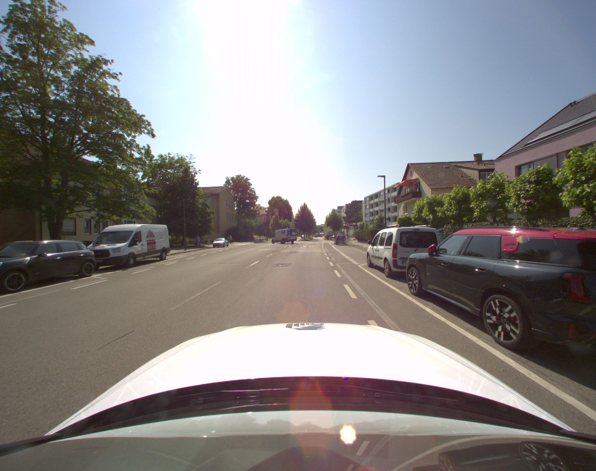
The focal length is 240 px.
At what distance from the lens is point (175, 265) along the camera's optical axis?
13.2 m

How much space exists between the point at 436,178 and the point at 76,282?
115 feet

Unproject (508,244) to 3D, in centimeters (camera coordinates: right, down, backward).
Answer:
(303, 13, -334)

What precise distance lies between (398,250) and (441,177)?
28360 mm

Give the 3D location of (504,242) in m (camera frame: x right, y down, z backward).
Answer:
(3.02, 0.10, -3.40)

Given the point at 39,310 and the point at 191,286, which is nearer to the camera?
the point at 39,310

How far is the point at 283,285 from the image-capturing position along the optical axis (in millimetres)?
7173

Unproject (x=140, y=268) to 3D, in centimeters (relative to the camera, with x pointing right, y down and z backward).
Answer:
(-795, 166, -1205)

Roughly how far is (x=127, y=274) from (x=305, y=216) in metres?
51.7

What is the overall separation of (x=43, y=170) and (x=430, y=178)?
1473 inches

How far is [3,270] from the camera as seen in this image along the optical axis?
704 centimetres

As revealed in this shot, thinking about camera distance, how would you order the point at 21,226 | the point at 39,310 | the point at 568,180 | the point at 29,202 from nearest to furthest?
the point at 39,310
the point at 568,180
the point at 29,202
the point at 21,226

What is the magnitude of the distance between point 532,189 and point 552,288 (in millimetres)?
7848

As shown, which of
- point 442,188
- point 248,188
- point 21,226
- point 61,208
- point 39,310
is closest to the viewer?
point 39,310

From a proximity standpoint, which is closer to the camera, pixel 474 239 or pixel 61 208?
pixel 474 239

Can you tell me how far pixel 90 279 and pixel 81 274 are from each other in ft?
2.79

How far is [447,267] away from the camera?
4.35 m

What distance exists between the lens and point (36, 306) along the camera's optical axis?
5.55m

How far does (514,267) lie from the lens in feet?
9.99

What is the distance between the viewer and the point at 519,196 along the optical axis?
332 inches

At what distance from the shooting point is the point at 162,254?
1634 cm

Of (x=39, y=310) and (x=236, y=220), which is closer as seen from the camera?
(x=39, y=310)

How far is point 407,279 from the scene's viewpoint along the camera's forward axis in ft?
20.3
